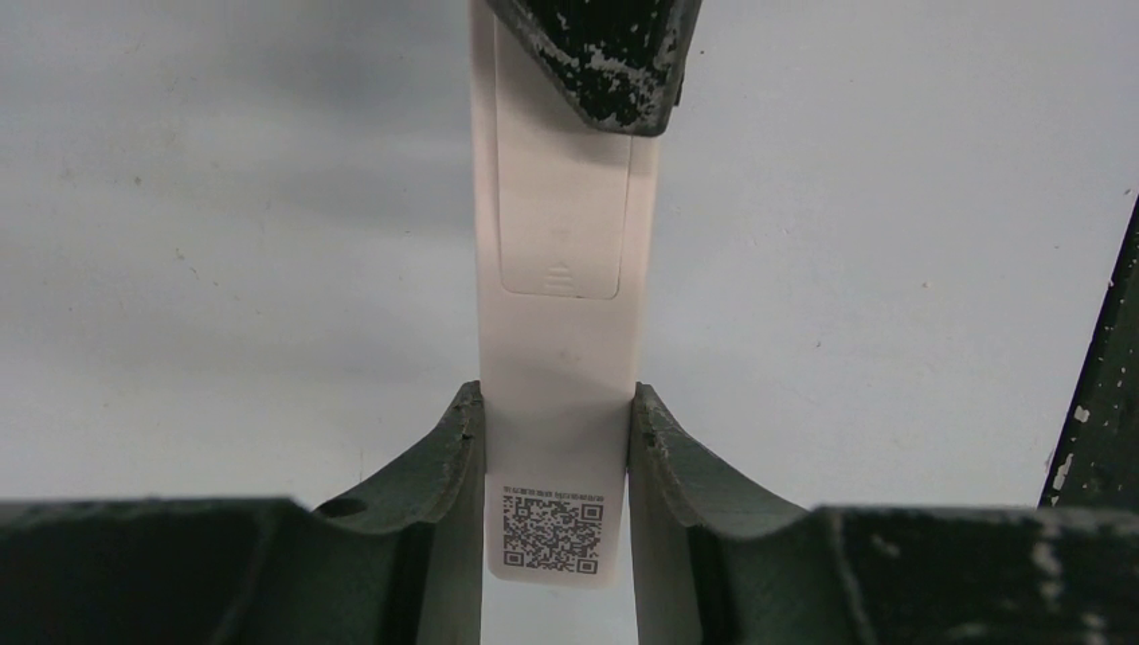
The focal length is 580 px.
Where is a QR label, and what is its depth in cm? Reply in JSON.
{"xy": [551, 527], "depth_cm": 14.6}
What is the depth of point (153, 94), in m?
0.302
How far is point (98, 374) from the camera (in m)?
0.354
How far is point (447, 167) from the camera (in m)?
0.267
